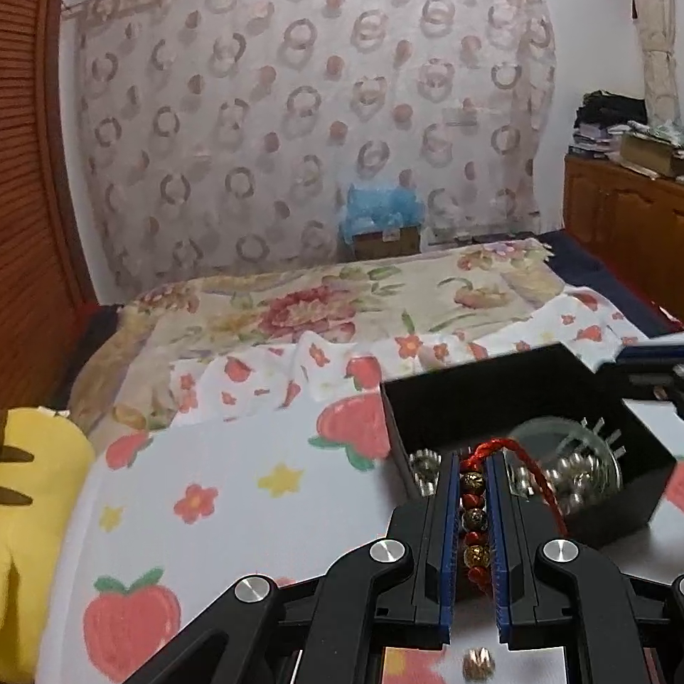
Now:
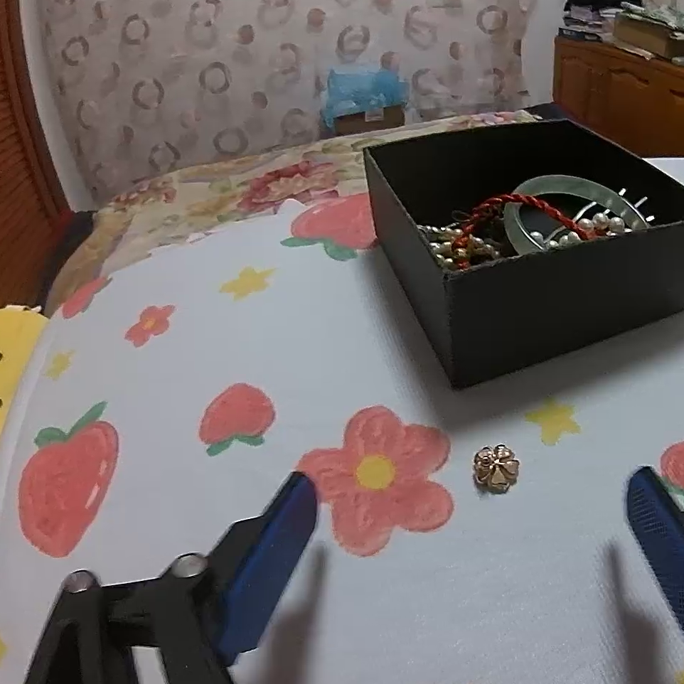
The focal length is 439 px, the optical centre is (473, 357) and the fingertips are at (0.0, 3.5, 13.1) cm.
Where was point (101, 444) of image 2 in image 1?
[163, 605]
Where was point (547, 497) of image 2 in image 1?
out of view
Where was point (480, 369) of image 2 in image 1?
[470, 590]
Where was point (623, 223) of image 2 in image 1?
[595, 462]
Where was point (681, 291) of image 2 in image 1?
[639, 518]
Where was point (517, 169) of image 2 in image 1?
[514, 396]
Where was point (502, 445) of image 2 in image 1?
[484, 649]
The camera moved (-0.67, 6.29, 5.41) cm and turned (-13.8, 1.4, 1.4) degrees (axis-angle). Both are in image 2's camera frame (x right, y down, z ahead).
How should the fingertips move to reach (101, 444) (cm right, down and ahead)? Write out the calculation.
In image 1: (163, 605)
Lens distortion: noticeable, but triangulation still works here
With the camera's turn undone = (163, 605) rotated by (13.8, -1.4, -1.4) degrees = (183, 490)
Parallax in x = 183 - 101 = 82 px
Pixels from centre = 183 - 473 = -290 px
Depth = (focal length * move right - pixels from centre * move ahead) / parallax = (439 * (-0.67) - (-290) * 5.41) / 82 = (-294.13 - (-1568.9)) / 82 = 1274.77 / 82 = 15.5 cm
Right of the camera ≈ -18.4 cm
Down from the camera ≈ 4.3 cm
Offset = (right, down, depth) - fingertips = (-18.4, 4.3, 15.5) - (0.0, 3.5, 13.1) = (-18.4, 0.8, 2.4) cm
Between the fingers? no
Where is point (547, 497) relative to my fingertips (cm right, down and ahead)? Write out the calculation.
In image 1: out of view, so can't triangulate
Depth by eye ≈ 14.0 cm
Right of the camera ≈ 2.5 cm
Down from the camera ≈ 4.7 cm
Offset = (right, down, depth) - fingertips = (2.5, 4.7, 14.0) - (0.0, 3.5, 13.1) = (2.5, 1.2, 0.9) cm
Between the fingers? maybe
